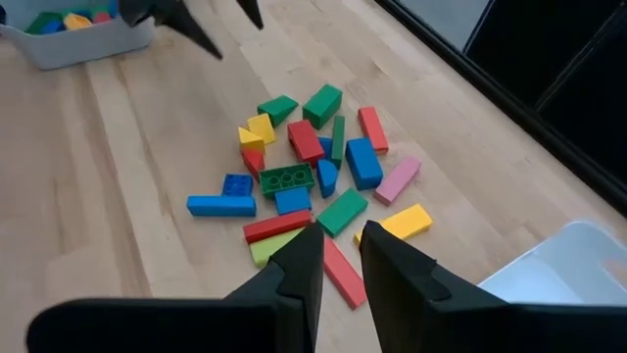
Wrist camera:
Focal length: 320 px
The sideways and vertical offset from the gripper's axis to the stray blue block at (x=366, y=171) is 5.2cm right and 7.2cm down.
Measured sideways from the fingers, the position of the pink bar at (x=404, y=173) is 10.2cm right.
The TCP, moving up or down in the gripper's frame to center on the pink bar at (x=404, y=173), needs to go 8.0cm down.
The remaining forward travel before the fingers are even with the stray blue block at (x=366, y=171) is 26.8cm.
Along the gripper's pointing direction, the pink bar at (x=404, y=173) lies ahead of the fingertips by 28.5cm.
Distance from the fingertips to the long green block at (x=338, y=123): 33.8cm.
